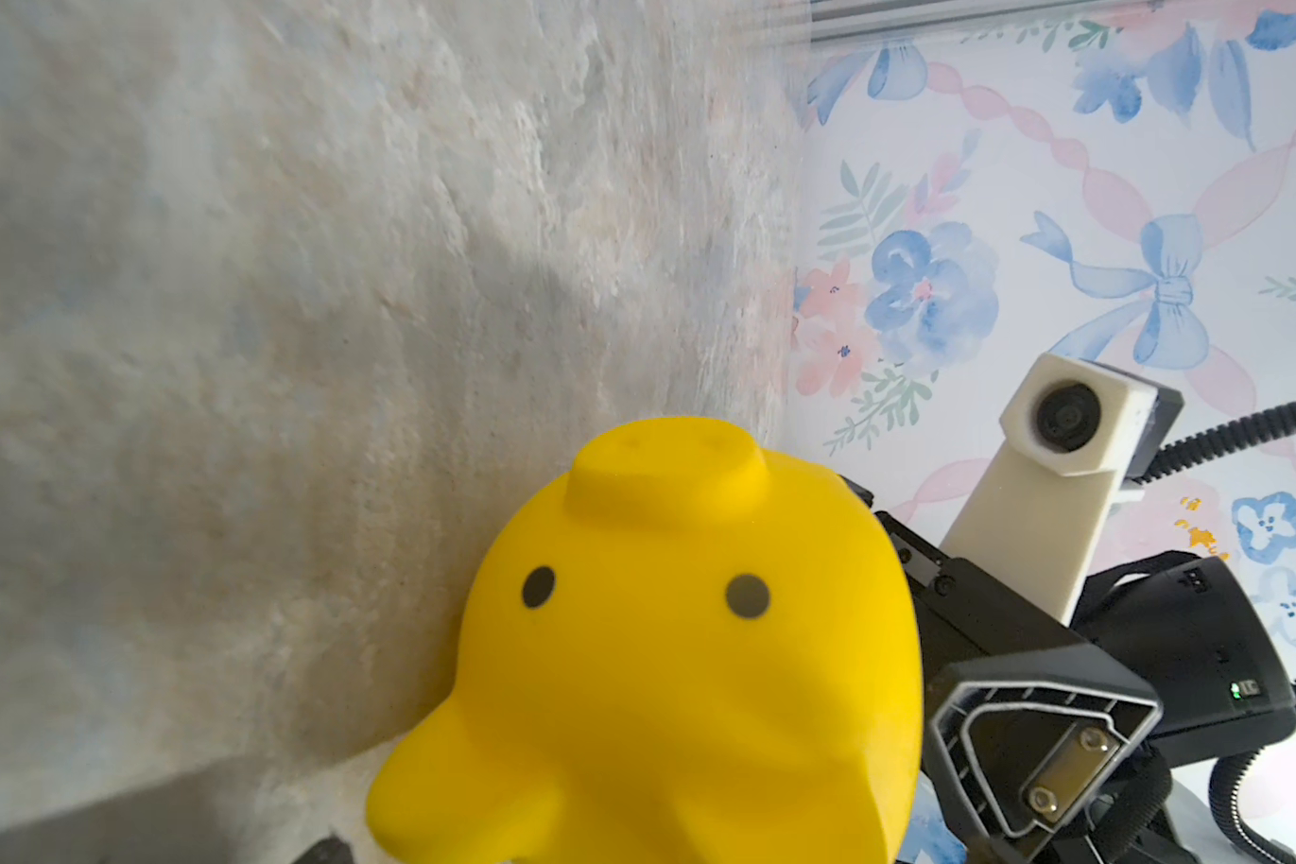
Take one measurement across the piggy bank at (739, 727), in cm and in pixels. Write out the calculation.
True span ≈ 8.0 cm
Edge pixels: (469, 594), (909, 811)
Span in pixels = √((909 − 469)² + (811 − 594)²) = 491 px
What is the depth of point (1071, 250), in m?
0.640
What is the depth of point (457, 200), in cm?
13.3
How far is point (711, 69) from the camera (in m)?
0.313
